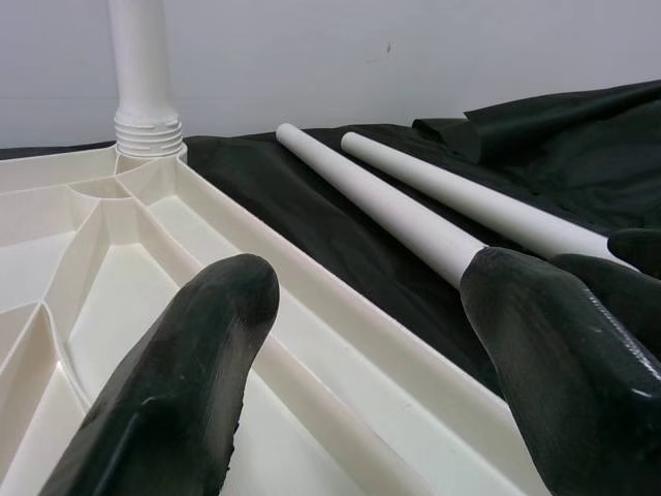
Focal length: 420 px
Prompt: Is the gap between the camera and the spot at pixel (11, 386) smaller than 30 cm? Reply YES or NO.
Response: YES

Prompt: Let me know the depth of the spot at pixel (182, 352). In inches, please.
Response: I'd say 2.4 in.

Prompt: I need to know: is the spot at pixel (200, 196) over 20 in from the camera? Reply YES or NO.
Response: NO

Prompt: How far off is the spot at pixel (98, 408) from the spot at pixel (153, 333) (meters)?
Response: Looks like 0.013 m.

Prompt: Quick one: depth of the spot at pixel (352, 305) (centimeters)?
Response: Maybe 21.1 cm.

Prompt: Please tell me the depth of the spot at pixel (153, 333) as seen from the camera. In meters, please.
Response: About 0.067 m.

